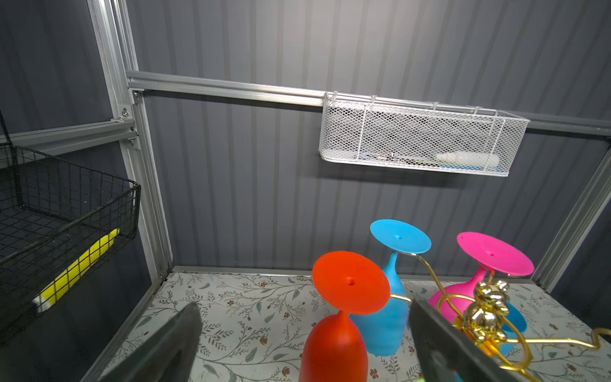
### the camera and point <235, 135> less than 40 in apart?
Yes

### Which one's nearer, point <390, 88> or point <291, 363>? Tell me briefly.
point <291, 363>

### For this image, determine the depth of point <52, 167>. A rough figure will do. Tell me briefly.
It's roughly 13 in from the lens.

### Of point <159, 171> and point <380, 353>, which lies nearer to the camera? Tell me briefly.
Pretty sure it's point <380, 353>.

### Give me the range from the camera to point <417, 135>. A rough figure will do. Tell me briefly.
Maybe 17 in.

